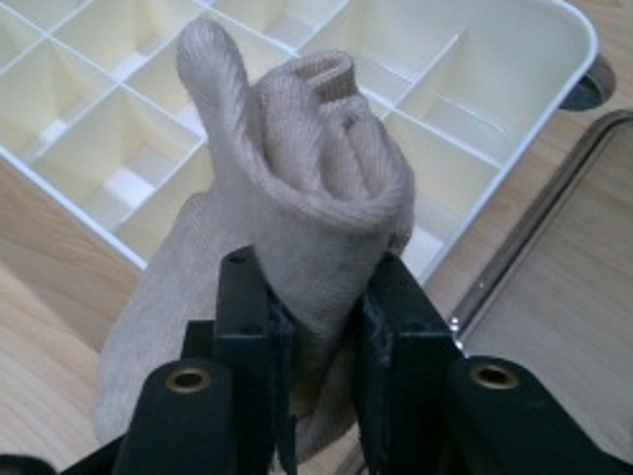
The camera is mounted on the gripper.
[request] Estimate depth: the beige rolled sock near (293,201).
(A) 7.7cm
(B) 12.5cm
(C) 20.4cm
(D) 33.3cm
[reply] A
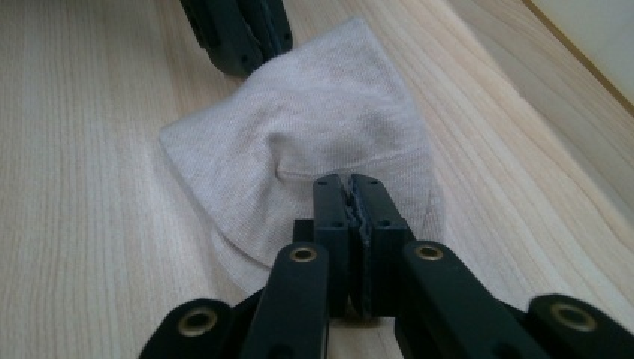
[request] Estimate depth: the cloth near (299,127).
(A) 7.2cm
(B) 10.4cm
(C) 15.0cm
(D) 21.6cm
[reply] B
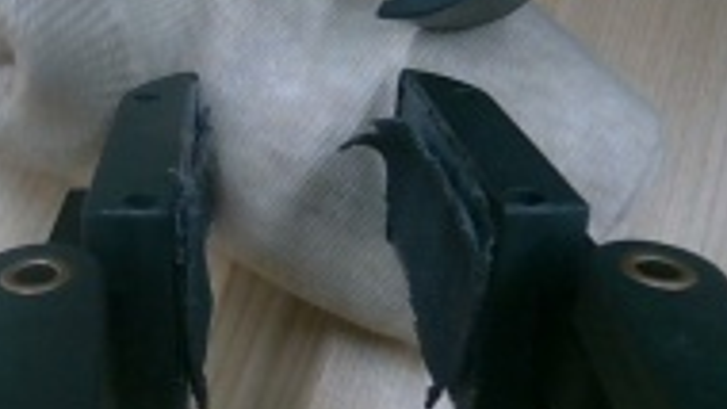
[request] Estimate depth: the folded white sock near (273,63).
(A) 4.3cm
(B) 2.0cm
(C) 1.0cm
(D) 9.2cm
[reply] D
